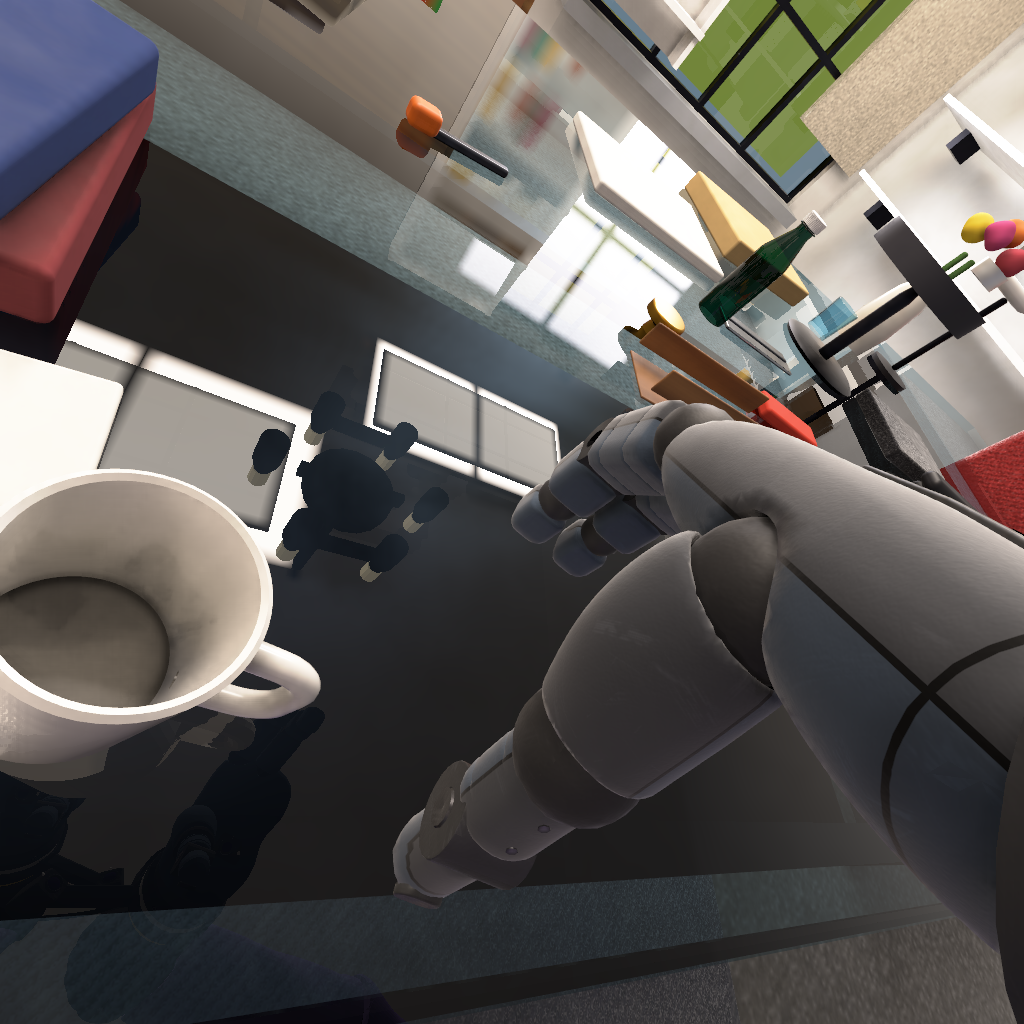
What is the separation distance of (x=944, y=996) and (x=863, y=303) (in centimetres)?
341.4

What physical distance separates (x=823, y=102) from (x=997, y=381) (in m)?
1.99

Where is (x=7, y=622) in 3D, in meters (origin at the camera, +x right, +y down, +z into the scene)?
(-0.179, 0.039, 0.189)

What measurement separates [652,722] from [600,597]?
0.062 ft

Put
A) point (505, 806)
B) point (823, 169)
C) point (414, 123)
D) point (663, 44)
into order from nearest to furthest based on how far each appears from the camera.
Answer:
point (505, 806), point (414, 123), point (663, 44), point (823, 169)

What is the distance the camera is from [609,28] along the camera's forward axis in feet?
9.31

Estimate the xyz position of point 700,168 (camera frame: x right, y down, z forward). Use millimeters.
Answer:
(1261, -2297, 3559)

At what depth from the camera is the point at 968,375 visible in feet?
9.05

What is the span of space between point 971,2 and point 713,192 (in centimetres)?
326.7

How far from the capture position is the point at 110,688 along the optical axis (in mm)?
203

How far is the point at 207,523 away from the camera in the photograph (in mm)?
184

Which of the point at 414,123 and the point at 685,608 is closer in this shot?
the point at 685,608

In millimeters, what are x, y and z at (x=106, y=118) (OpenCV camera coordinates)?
(-216, -210, 284)

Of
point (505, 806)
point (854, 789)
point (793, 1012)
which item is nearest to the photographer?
point (854, 789)

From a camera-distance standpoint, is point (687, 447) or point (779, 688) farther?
point (687, 447)

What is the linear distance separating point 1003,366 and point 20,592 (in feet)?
12.03

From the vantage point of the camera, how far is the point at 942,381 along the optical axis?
9.358 feet

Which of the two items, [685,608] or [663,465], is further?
[663,465]

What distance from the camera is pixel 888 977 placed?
148.9 cm

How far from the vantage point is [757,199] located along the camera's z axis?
11.821ft

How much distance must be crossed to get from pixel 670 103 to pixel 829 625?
401.1 centimetres

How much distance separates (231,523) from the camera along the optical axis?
181 millimetres

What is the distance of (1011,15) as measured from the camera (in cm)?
291.5
